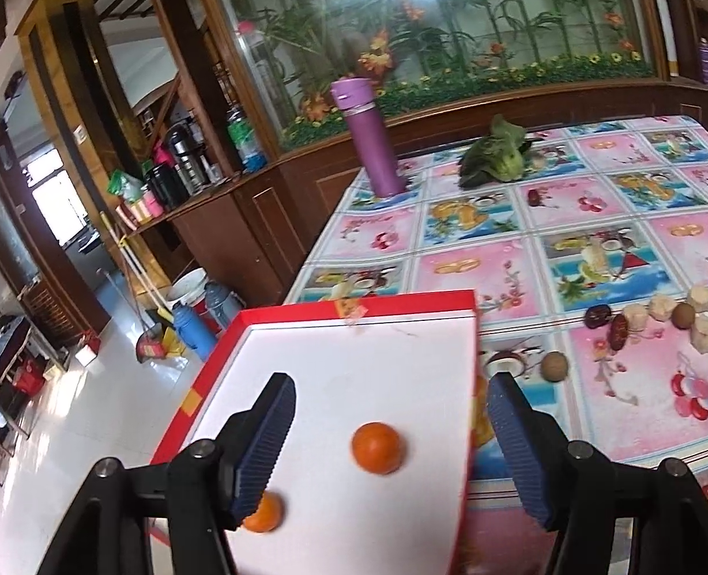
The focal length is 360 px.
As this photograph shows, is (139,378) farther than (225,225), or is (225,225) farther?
(139,378)

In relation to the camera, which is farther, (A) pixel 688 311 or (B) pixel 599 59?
(B) pixel 599 59

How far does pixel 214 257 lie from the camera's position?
169.8 cm

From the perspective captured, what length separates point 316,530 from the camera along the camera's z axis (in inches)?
7.56

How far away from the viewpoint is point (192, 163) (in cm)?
164.6

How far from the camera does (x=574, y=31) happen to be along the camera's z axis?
95.3 cm

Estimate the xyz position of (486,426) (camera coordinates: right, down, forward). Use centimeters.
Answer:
(9.1, 9.7, 22.2)

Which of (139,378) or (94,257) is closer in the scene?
(139,378)

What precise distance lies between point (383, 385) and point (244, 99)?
148.9 centimetres

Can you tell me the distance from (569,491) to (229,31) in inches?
67.49

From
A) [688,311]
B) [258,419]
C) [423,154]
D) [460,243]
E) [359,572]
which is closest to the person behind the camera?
[258,419]

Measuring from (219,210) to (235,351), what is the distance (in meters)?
1.288

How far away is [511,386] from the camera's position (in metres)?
0.098

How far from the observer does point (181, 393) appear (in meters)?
1.644

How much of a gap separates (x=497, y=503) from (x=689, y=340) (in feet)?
0.668

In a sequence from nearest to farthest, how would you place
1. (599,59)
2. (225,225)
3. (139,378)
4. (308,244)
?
(599,59)
(225,225)
(308,244)
(139,378)

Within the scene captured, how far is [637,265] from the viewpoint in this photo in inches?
10.70

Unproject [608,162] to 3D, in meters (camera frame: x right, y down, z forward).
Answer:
(0.415, -0.212, 0.449)

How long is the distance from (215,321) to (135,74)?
4617 mm

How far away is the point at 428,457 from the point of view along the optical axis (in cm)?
21.3

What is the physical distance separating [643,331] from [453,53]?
1.358 meters

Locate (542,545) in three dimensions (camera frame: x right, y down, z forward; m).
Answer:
(0.101, 0.146, 0.138)

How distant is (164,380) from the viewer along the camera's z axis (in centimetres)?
180.2
